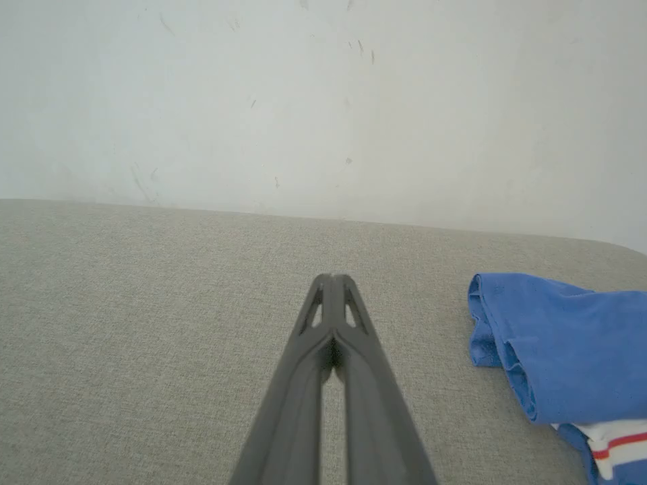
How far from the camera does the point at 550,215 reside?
554 millimetres

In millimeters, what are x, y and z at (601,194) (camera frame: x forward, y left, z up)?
(522, -460, 80)

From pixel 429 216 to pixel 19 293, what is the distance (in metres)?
0.55

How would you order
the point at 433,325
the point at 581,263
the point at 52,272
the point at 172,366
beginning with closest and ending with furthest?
the point at 172,366 < the point at 433,325 < the point at 52,272 < the point at 581,263

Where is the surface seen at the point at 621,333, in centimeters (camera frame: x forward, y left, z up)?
(22.5, -21.3, -6.5)

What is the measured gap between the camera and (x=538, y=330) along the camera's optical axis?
0.768 feet

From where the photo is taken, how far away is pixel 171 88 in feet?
1.72

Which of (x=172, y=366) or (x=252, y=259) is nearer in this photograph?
(x=172, y=366)

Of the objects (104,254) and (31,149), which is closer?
(104,254)

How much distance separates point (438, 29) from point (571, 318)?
0.40m

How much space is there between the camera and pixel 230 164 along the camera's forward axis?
1.913ft

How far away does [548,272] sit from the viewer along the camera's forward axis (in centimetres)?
35.8

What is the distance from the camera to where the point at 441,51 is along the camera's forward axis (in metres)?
0.45

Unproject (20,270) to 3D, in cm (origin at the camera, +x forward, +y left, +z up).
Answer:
(32.6, 29.8, -2.8)

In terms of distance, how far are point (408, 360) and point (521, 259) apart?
0.740ft

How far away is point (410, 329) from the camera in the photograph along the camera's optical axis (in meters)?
0.27

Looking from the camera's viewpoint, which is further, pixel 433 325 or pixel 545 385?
pixel 433 325

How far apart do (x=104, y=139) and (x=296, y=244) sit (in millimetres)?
453

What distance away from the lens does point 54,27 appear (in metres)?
0.49

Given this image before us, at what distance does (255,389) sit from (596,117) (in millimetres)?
580

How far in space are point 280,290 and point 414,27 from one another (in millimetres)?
393

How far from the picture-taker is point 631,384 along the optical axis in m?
0.19

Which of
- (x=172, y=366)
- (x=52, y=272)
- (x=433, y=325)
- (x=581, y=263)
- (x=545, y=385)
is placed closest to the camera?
(x=545, y=385)
